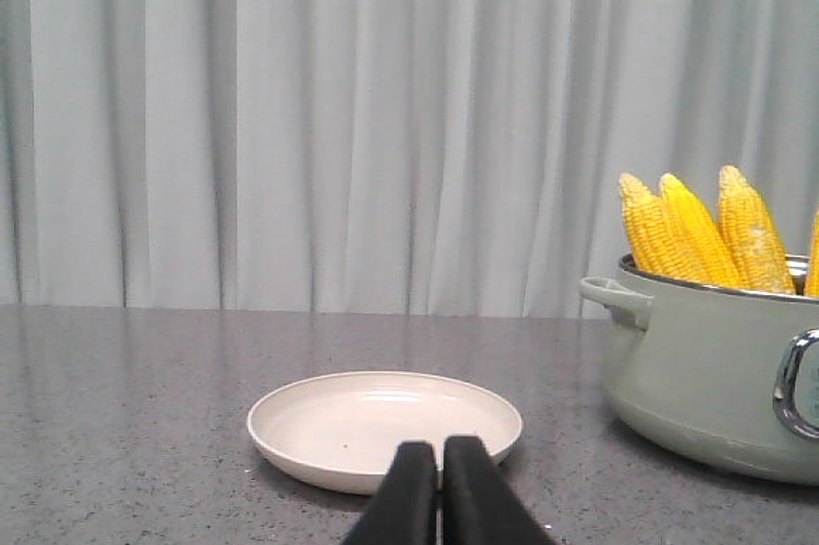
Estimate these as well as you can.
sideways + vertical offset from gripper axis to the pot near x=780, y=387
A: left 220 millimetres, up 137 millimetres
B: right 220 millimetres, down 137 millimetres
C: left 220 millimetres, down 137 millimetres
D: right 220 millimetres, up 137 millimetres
B
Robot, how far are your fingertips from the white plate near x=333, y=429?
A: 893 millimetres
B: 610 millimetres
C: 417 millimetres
C
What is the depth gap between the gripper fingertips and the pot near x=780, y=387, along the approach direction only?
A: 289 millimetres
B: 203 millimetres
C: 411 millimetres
A
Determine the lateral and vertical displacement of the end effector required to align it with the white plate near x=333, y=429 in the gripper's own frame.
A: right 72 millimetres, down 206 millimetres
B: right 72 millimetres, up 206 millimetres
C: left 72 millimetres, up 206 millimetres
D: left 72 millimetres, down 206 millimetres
D
